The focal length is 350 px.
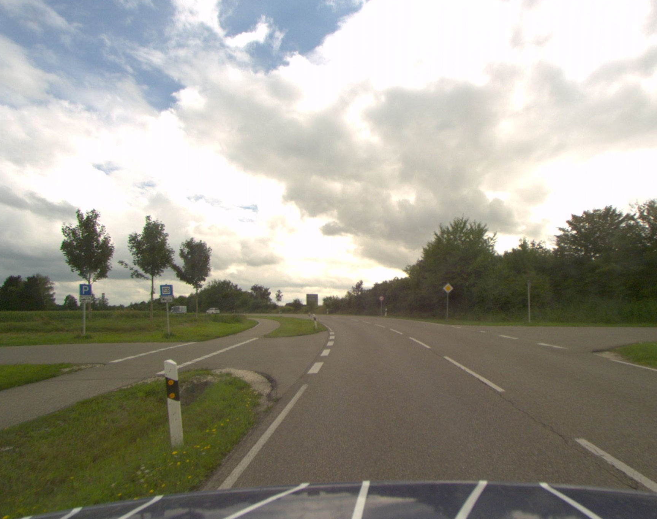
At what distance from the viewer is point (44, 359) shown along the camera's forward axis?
529 inches

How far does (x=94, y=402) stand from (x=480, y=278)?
1193 inches

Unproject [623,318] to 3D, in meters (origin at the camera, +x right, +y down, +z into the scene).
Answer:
(18.07, 3.53, 18.91)

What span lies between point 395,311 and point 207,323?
80.6 ft

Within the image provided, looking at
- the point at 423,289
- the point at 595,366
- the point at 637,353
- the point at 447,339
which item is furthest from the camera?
the point at 423,289

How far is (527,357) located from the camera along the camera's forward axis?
884 cm

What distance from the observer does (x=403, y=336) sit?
54.2 ft

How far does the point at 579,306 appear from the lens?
22652mm

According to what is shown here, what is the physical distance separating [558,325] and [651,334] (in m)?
5.19

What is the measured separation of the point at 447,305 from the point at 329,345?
25.0 m

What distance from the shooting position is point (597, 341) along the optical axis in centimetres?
1164

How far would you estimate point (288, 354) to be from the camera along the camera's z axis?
12753 mm

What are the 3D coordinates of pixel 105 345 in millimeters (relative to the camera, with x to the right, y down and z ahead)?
(-10887, 4342, 18019)

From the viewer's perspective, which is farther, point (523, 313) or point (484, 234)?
point (484, 234)

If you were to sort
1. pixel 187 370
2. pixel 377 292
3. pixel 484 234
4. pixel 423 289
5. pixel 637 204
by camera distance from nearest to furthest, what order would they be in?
pixel 187 370 → pixel 637 204 → pixel 484 234 → pixel 423 289 → pixel 377 292

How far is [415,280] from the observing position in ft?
128

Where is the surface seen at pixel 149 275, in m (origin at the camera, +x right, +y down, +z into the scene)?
(-10.95, 1.14, 23.11)

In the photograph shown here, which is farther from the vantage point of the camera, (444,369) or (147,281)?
(147,281)

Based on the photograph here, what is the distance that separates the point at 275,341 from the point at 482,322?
16402 millimetres

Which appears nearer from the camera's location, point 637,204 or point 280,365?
point 280,365

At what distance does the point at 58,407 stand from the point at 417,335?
13691 mm

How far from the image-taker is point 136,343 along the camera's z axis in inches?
726

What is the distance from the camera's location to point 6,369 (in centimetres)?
1117
